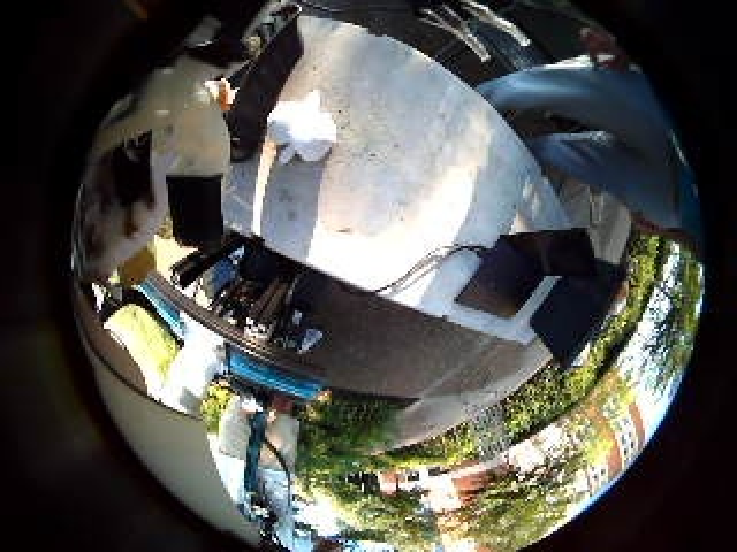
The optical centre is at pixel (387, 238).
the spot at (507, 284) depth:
50.1 cm
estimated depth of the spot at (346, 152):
31.9 cm
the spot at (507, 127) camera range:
32.8 cm
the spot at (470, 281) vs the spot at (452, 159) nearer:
The spot at (452, 159)
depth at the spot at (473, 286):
48.2 cm
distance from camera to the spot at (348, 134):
30.4 cm
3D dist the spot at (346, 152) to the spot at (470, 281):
46.8 cm
